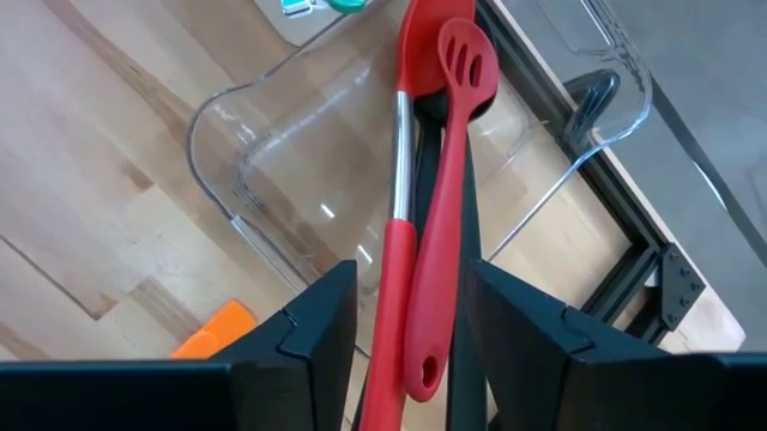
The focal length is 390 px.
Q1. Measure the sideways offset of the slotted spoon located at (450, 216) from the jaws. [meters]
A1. 0.027 m to the right.

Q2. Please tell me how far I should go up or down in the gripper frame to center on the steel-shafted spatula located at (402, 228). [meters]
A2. 0.023 m down.

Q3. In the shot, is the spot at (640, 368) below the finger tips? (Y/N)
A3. Y.

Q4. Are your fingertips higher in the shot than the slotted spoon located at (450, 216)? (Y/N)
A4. N.

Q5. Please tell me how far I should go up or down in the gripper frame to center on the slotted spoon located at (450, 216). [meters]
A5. 0.022 m down.

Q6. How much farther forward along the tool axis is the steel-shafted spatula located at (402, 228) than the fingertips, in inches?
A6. About 3.6 in.

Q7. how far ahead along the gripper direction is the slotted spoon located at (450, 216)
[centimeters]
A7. About 10.6 cm.

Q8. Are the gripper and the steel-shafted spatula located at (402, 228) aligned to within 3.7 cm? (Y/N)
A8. Y.

